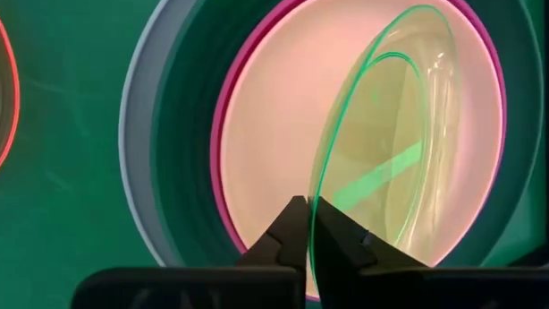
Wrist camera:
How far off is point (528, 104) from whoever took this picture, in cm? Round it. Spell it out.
nineteen centimetres
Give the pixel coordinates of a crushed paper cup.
no crushed paper cup in this image
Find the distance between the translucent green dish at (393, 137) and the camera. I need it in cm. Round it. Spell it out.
seventeen centimetres
